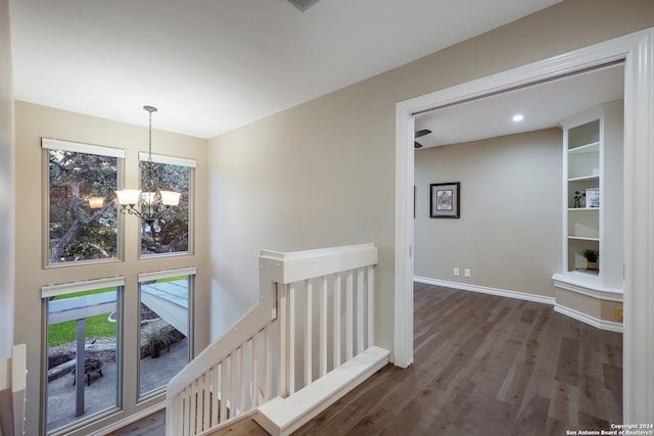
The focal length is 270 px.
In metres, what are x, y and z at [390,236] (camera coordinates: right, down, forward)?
(0.51, 0.15, 2.17)

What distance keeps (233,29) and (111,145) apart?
279cm

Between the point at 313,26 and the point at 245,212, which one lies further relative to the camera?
the point at 245,212

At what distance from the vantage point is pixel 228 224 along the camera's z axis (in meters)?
4.06

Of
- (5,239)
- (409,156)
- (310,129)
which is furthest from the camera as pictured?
(310,129)

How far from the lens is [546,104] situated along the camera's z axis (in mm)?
3031

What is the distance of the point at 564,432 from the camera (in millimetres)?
1451

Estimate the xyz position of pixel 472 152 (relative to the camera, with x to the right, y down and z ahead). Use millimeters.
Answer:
(2382, -1070, 4453)

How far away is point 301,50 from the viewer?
201cm

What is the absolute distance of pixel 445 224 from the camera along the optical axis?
4.76 metres

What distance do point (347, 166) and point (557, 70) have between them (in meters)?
1.52

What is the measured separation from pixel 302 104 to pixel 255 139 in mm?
924

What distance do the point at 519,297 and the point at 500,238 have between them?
886 millimetres

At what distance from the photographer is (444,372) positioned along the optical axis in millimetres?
2023

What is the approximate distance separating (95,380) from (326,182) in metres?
3.97

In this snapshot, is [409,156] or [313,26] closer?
[313,26]

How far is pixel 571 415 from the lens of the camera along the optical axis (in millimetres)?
1581

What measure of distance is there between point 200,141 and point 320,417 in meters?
4.19

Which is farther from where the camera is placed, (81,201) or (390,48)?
(81,201)

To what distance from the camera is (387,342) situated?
215 cm

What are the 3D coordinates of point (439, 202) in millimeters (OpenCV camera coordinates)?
(2001, -272, 4824)

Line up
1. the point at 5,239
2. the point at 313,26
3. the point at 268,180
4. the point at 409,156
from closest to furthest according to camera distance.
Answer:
the point at 5,239, the point at 313,26, the point at 409,156, the point at 268,180

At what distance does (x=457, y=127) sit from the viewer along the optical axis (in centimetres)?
377
